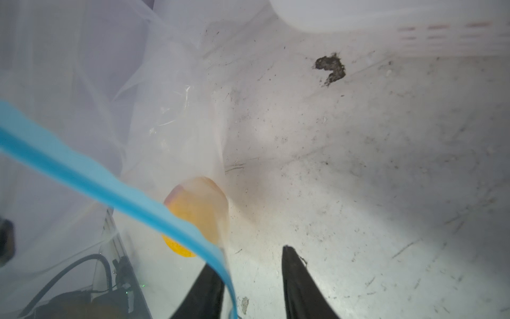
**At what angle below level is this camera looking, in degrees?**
around 51 degrees

